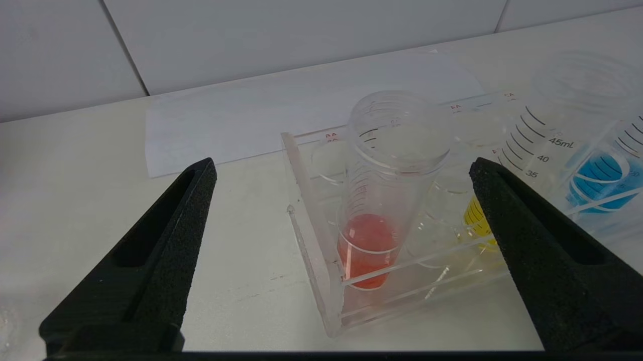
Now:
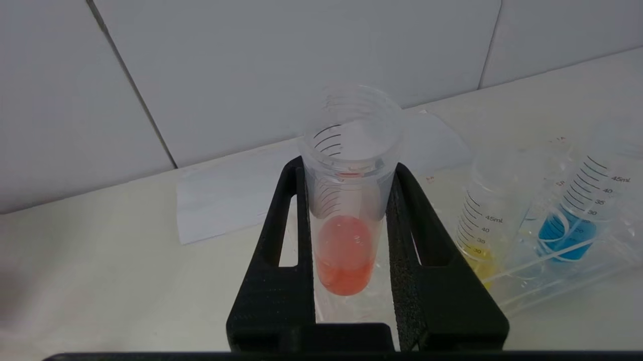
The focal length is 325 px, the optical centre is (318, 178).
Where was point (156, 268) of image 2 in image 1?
[117, 204]
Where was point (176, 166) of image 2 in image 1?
[147, 93]
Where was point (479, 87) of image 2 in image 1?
[495, 31]
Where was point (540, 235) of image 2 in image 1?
[577, 183]
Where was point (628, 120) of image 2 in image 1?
out of view
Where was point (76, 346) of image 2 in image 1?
[12, 288]
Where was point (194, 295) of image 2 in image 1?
hidden
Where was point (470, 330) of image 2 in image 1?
on the gripper
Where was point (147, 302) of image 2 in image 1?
[105, 241]
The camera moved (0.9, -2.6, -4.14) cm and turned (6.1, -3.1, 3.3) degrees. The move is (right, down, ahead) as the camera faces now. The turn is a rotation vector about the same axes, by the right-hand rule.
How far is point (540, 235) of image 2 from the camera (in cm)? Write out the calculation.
Match in image 1: (577, 183)
Lens distortion: small
Without the rotation = (577, 183) rotated by (-6.1, 3.1, -3.3) degrees = (609, 203)
Shift in x = 609 - 540 = 69 px
Pixels from centre = 609 - 318 = 291 px
Depth = (focal length × move right - pixels from centre × move ahead) / shift = (325 × 0.9 - 291 × (-4.14)) / 69 = (292.5 - (-1204.74)) / 69 = 1497.24 / 69 = 21.7 cm
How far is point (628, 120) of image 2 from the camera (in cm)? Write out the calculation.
Match in image 1: out of view, so can't triangulate
Depth by eye ≈ 35.7 cm
